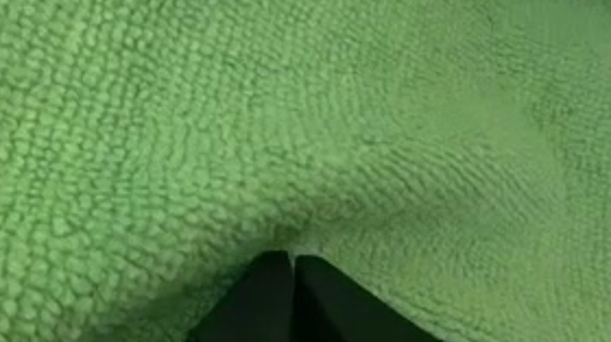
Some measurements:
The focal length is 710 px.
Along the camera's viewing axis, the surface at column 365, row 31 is 5 inches out.
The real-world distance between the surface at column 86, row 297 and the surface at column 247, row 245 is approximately 1 inch.
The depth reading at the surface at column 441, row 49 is 5 inches.
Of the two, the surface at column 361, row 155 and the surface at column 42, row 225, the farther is the surface at column 361, row 155.
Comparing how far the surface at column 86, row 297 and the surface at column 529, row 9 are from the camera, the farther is the surface at column 529, row 9.
